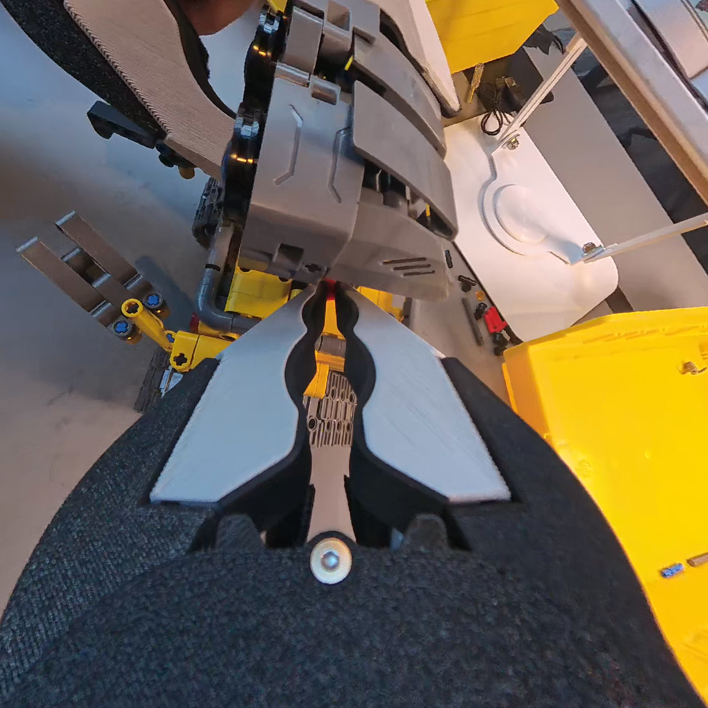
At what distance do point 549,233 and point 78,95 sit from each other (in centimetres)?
41.5

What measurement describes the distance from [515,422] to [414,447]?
2.4cm

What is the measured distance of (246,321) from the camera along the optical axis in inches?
5.54

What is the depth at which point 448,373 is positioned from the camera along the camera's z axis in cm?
9.3

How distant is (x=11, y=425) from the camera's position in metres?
0.199

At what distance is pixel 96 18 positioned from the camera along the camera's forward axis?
0.094m

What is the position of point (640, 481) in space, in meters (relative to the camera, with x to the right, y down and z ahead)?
(0.248, 0.108, 0.346)

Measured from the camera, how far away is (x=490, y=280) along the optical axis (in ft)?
1.095

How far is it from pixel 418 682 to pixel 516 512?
31 millimetres

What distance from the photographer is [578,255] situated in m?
0.370

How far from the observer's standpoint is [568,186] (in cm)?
40.0

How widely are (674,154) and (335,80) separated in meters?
0.231

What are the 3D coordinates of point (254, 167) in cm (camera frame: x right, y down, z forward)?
(-2.3, -4.2, 7.9)

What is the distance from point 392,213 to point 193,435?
0.227 ft

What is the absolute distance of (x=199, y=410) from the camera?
8.0cm

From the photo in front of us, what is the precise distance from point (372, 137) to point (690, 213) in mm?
2193

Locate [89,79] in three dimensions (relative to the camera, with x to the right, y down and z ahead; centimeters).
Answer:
(-8.1, -8.4, 10.1)

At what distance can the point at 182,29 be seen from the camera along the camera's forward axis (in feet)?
0.325
